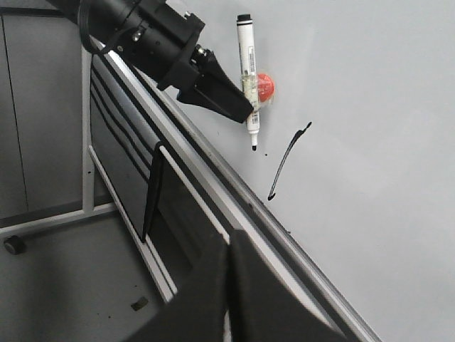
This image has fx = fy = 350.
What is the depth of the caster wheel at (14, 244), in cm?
112.0
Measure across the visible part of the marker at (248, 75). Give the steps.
True size ≈ 14.6 cm
Opposite edges: (243, 14), (255, 149)
Size in pixels = √((255 − 243)² + (149 − 14)²) = 136 px
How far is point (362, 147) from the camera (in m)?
0.295
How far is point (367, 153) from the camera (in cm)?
29.1
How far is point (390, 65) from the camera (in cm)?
26.3
